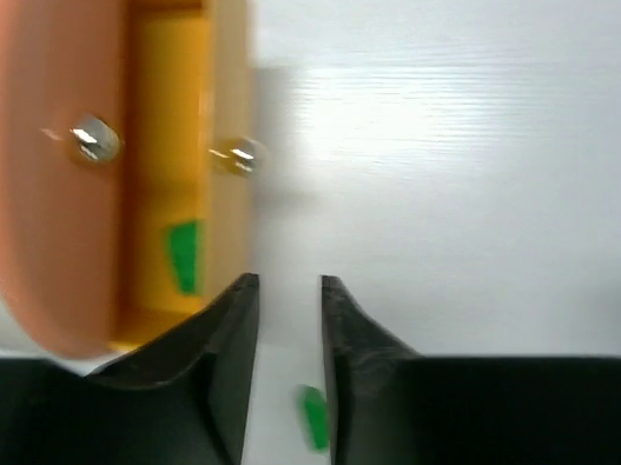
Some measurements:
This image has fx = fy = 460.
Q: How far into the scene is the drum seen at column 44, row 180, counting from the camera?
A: 18.4 centimeters
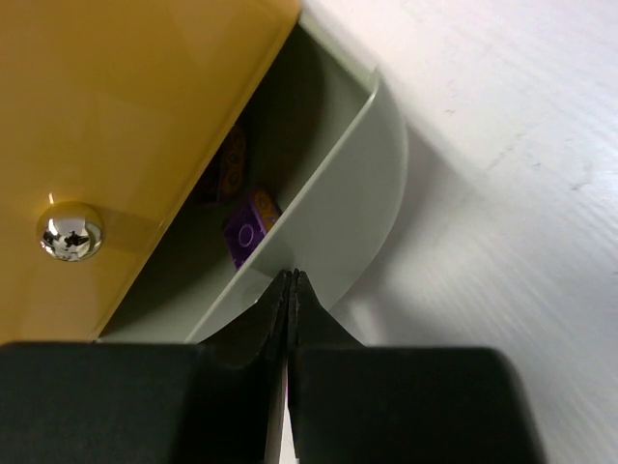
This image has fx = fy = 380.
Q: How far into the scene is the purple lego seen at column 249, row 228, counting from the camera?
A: 22.1 centimeters
